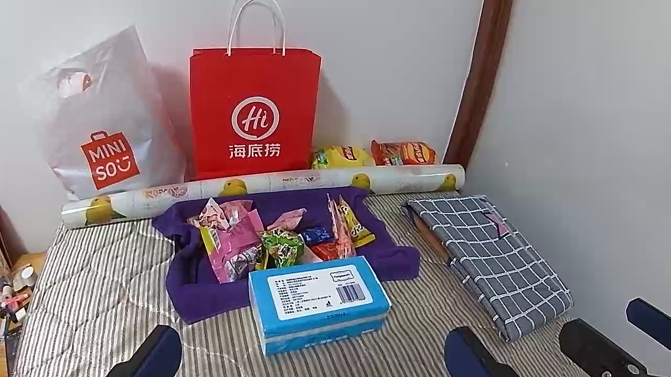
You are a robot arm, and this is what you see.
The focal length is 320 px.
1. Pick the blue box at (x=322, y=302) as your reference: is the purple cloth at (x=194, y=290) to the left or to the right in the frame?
left
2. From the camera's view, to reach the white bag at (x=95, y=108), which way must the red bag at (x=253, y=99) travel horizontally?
left
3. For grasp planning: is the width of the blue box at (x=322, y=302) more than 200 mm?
no
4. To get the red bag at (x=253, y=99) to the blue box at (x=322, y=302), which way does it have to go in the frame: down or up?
down
